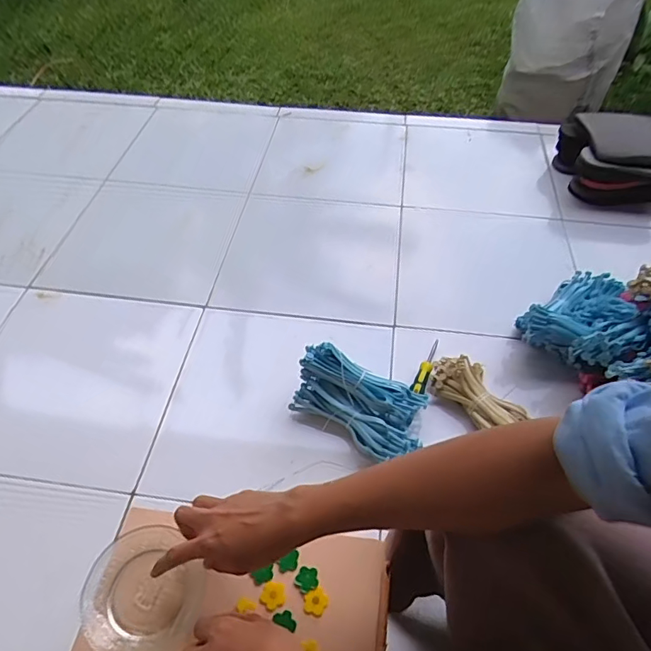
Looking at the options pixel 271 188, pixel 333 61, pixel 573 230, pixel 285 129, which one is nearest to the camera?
pixel 573 230

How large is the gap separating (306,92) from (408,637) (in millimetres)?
1930

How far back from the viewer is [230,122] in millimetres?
1469

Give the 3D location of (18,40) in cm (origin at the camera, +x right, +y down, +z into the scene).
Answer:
(-134.2, -124.6, 212.2)

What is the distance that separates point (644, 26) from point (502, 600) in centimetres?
196.8

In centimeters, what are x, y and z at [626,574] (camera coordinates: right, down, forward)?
(21.4, 17.8, 34.6)

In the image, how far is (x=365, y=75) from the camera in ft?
6.67

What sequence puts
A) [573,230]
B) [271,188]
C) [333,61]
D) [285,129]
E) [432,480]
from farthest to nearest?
[333,61], [271,188], [285,129], [573,230], [432,480]

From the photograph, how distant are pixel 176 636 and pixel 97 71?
2212 mm

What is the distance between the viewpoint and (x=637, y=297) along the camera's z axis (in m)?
0.81

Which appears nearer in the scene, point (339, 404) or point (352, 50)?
point (339, 404)

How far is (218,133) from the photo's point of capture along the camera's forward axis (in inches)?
58.72

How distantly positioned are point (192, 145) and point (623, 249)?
1247 mm

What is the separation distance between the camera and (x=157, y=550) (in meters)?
0.49

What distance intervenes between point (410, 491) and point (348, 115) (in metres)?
1.22

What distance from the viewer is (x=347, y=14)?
243.5 centimetres

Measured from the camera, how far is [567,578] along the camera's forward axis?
35.0 cm

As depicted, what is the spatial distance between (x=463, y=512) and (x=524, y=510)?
0.135 feet

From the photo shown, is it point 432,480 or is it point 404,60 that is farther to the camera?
point 404,60

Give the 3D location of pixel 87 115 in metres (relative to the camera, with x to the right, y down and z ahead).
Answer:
(-0.714, -0.631, 1.458)

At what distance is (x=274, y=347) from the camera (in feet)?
3.31

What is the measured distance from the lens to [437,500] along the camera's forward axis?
0.35 meters

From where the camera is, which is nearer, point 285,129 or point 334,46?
point 285,129
